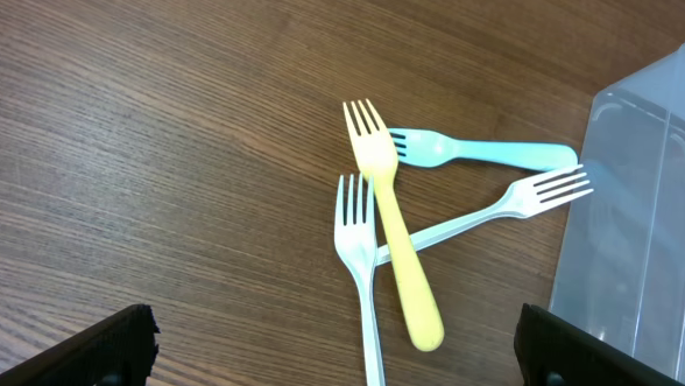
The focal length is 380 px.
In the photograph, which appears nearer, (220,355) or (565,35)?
(220,355)

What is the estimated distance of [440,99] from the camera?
270mm

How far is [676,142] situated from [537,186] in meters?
0.08

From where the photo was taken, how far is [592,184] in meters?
0.28

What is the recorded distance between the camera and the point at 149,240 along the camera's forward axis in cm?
21.0

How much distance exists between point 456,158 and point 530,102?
0.08 m

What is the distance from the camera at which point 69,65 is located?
0.22 metres

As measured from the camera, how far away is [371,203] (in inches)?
9.35

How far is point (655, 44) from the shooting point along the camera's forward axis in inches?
12.98

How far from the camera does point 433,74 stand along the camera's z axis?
27.2 cm

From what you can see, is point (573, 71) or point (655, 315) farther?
point (573, 71)

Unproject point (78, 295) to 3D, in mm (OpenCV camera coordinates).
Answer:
(-140, 54, 197)

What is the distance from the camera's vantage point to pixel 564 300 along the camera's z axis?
0.862 feet

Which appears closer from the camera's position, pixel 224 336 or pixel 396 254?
pixel 224 336

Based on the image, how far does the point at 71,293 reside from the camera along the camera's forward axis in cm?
19.7

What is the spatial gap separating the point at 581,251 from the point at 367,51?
0.674ft

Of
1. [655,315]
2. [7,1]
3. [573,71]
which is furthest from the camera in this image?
[573,71]

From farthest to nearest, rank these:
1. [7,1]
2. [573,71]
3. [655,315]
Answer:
1. [573,71]
2. [7,1]
3. [655,315]

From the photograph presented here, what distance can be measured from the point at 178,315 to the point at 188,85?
13.6 cm

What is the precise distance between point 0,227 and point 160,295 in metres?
0.09

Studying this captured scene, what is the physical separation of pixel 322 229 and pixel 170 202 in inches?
3.54

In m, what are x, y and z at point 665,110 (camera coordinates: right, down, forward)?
(0.198, -0.051, 0.232)

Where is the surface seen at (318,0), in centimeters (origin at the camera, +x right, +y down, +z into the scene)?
(-1.7, -13.4, 26.1)
